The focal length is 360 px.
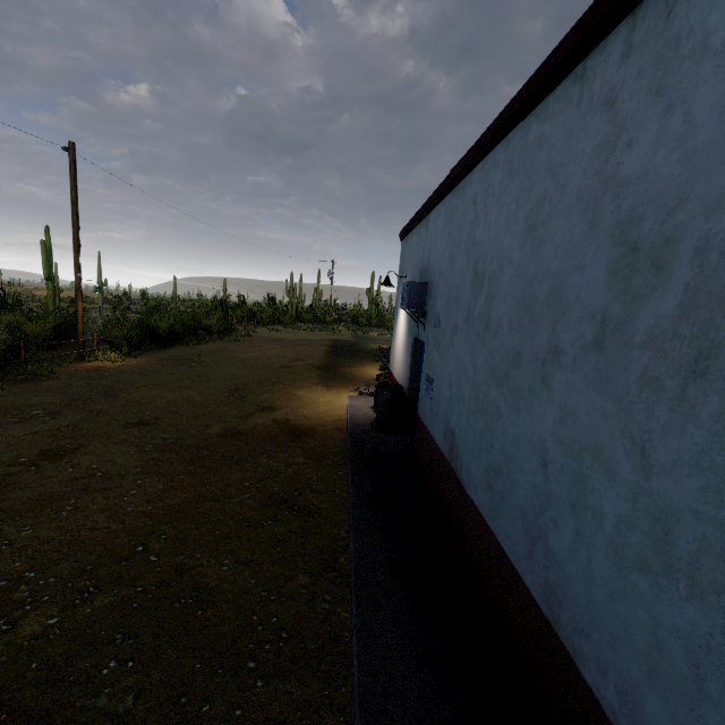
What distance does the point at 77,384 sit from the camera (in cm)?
1031

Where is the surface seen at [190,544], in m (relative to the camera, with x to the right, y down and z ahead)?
(-1.98, 2.10, 4.18)

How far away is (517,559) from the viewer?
121 inches

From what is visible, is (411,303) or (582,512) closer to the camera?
(582,512)

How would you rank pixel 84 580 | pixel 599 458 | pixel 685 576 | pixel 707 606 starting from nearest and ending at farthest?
pixel 707 606, pixel 685 576, pixel 599 458, pixel 84 580

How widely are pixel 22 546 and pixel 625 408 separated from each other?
5.66 meters

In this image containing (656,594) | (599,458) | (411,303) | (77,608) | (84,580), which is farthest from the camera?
(411,303)

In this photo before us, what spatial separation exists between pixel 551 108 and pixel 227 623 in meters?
5.32

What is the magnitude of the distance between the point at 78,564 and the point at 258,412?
518 cm

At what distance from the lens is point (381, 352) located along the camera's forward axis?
806 inches

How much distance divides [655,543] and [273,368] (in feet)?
42.9

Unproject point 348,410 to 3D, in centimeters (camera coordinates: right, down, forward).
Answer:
(-37, 127, 955)

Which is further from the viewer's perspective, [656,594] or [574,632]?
[574,632]

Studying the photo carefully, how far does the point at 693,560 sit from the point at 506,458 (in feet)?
5.88

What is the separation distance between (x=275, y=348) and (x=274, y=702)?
17315 millimetres

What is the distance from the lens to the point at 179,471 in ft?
18.8

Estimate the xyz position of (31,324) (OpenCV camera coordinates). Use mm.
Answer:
(-13675, -1566, 14961)

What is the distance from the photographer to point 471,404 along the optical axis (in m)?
4.37

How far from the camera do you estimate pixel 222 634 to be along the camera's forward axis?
3137mm

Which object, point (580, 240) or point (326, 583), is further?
point (326, 583)

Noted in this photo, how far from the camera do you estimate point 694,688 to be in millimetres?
1557

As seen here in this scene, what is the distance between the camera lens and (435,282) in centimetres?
661

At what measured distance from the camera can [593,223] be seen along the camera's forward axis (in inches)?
96.2
